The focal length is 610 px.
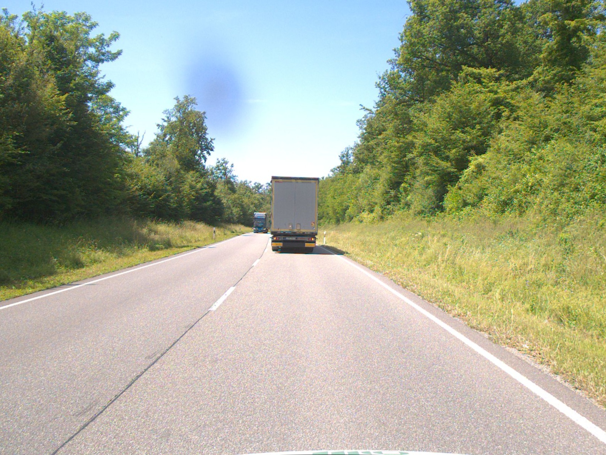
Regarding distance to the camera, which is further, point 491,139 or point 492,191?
point 491,139

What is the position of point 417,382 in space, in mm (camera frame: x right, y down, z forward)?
(1124, 1451, 5992)

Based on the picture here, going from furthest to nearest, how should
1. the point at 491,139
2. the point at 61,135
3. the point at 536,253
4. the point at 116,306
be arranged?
the point at 491,139 > the point at 61,135 > the point at 536,253 > the point at 116,306

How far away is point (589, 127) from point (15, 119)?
24.6 m

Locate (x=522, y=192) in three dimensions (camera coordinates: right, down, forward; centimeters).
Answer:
(1005, -153, 2767)

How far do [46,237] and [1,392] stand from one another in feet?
73.5

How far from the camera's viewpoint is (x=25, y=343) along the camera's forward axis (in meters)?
8.13

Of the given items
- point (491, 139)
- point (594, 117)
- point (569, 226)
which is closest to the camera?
point (569, 226)

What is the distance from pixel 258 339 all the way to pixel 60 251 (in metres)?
19.3

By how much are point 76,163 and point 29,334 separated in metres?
28.0

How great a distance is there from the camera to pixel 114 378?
6214 millimetres

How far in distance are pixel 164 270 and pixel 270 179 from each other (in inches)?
503

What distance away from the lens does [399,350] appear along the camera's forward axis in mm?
7588

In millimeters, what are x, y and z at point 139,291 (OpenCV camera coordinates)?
(-3728, 1401, 14140)

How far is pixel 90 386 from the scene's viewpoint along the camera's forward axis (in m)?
5.99

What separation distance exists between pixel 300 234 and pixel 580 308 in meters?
22.9

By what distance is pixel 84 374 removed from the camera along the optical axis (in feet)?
20.9

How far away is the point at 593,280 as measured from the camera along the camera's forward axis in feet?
41.5

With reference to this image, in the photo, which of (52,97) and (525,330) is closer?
(525,330)

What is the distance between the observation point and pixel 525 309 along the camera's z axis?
38.5ft

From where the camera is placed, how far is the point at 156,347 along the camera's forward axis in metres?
7.77

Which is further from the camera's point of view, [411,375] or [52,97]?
[52,97]

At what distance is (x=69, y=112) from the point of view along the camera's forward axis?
118 ft
